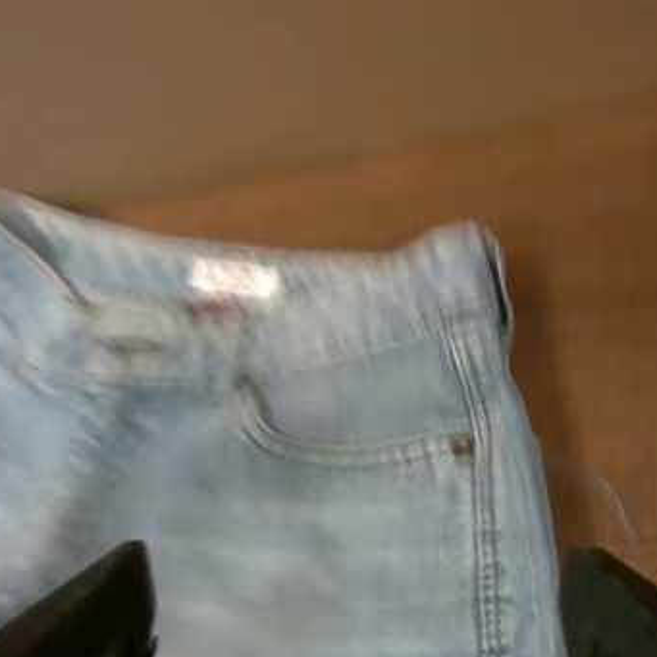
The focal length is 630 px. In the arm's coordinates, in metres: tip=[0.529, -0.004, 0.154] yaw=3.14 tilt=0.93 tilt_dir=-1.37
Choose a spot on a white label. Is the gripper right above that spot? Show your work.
White label: pixel (234, 280)
Where the gripper would land: (485, 630)
Error right in the image ≈ -0.123 m
Error up in the image ≈ 0.176 m
Image right, in the arm's axes = (cos(yaw), sin(yaw)) = (cos(3.14), sin(3.14)) = (-1.000, 0.002)
Image up, in the arm's axes = (-sin(yaw), cos(yaw)) = (-0.002, -1.000)
Move = error right × image right + error up × image up = -0.123 × (-1.000, 0.002) + 0.176 × (-0.002, -1.000) = (0.123, -0.176) m
Target = tip + move = (0.529, -0.004) + (0.123, -0.176) = (0.652, -0.180) m
Length of the move = √(0.123² + (-0.176)²) = 0.215 m
Lined up (within 0.02 m)? 0.215 ≥ 0.02, so no
